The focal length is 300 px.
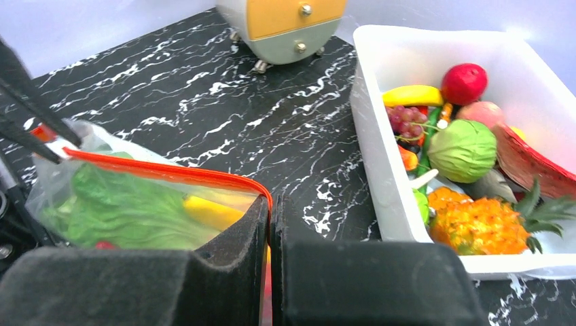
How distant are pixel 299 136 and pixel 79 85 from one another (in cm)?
44.6

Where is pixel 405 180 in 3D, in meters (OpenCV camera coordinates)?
(0.131, 0.017, 0.327)

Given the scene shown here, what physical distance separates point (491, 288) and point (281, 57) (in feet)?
1.757

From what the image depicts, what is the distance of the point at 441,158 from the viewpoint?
457 millimetres

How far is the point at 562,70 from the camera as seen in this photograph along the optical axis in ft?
1.649

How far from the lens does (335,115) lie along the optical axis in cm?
58.3

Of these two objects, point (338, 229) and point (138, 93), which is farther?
point (138, 93)

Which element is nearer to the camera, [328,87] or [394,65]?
[394,65]

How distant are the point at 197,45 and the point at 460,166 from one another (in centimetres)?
59.4

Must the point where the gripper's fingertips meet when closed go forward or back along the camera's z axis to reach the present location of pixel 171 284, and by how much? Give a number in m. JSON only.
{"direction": "back", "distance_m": 0.115}

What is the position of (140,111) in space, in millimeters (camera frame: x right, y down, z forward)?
(-277, -102, 548)

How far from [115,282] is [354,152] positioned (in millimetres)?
522

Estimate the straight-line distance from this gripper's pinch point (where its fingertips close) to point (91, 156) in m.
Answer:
0.114

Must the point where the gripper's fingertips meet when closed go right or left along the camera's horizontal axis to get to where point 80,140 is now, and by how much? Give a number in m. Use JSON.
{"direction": "left", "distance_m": 0.122}

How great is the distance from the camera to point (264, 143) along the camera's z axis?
528 mm

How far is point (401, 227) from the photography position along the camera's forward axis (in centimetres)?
34.6

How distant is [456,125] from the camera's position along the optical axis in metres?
0.454

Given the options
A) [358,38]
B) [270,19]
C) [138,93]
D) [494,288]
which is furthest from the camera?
[138,93]

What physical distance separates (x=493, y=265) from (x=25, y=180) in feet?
2.063

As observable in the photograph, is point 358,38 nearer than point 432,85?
Yes

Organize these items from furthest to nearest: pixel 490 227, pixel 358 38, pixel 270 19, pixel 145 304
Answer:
pixel 270 19, pixel 358 38, pixel 490 227, pixel 145 304

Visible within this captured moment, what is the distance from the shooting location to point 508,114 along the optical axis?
518mm

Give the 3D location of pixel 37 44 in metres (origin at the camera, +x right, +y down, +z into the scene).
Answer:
(-0.500, -0.242, 0.581)

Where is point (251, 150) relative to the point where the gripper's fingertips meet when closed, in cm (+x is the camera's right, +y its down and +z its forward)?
(-5.6, -4.4, 36.7)

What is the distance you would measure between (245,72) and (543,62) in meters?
0.538

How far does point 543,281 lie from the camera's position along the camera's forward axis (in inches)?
16.57

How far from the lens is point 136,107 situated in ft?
1.815
